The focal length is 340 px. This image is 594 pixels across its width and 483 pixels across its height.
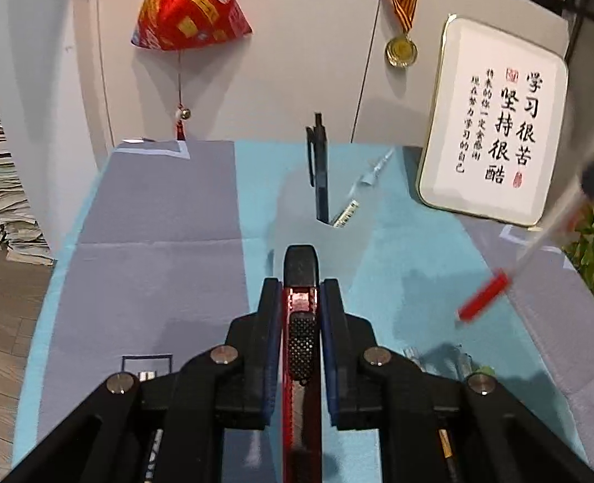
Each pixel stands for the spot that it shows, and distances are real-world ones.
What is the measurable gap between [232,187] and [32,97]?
1.606 ft

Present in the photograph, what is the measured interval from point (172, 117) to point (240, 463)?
619 millimetres

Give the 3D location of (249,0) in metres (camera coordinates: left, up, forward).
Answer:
(0.085, 0.408, 0.471)

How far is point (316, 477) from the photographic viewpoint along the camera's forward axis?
9.1 centimetres

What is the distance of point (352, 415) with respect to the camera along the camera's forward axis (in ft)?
0.232

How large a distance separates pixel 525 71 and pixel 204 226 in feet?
1.396

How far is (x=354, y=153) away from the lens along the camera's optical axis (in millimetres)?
464

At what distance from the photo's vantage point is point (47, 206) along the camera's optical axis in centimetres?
65.1

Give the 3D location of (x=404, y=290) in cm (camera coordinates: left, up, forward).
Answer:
(-9.8, -4.6, 30.0)

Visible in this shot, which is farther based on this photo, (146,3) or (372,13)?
(372,13)

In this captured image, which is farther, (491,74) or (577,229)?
(577,229)

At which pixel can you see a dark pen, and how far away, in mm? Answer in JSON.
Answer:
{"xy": [318, 169], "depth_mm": 250}

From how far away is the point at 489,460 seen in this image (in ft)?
0.158

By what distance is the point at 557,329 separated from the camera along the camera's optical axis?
27.0cm

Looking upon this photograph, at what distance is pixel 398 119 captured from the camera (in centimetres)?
67.9

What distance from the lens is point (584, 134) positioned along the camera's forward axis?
62.6 centimetres

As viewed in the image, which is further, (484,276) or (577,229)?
(577,229)

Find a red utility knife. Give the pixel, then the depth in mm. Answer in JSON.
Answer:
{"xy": [301, 402], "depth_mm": 105}

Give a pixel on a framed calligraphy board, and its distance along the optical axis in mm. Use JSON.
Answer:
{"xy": [495, 135], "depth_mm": 350}

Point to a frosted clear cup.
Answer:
(336, 224)

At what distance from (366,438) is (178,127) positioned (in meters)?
0.516
